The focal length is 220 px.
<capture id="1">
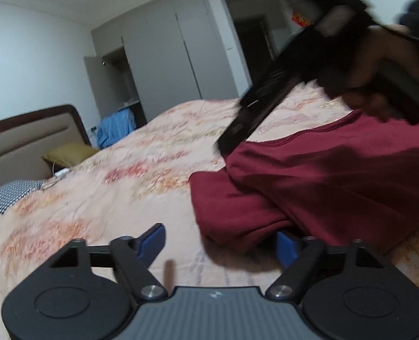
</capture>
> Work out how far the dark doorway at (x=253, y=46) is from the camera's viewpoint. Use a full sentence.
The camera is separated from the dark doorway at (x=253, y=46) by 3.92 meters.
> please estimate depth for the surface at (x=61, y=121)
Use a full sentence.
The distance from the camera to the surface at (x=61, y=121) is 1.63 meters.
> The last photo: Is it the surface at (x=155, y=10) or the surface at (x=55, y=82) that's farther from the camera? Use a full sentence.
Of the surface at (x=155, y=10) and the surface at (x=55, y=82), the one with the larger depth is the surface at (x=155, y=10).
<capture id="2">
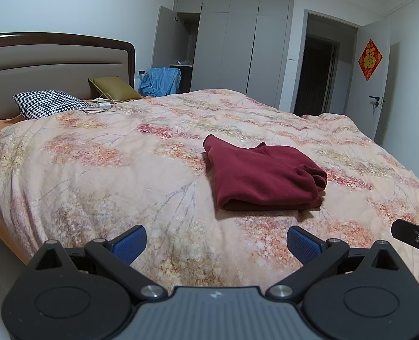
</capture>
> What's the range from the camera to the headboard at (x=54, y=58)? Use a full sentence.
The photo places the headboard at (x=54, y=58) at a depth of 1.15 meters.
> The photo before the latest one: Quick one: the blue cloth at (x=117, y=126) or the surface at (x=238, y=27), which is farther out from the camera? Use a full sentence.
For the surface at (x=238, y=27) versus the blue cloth at (x=117, y=126), the deeper object is the surface at (x=238, y=27).
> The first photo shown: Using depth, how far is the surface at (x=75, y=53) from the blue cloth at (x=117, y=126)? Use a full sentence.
The real-world distance between the surface at (x=75, y=53) and the blue cloth at (x=117, y=126) is approximately 1.22 meters.
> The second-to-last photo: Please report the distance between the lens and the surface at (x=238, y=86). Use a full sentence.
Seen from the camera, the surface at (x=238, y=86) lies at a depth of 2.81 meters.
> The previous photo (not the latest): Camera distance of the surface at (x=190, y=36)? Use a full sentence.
The range from the camera to the surface at (x=190, y=36) is 2.58 meters.
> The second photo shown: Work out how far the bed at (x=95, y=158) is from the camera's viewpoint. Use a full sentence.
From the lens, the bed at (x=95, y=158) is about 0.46 meters away.
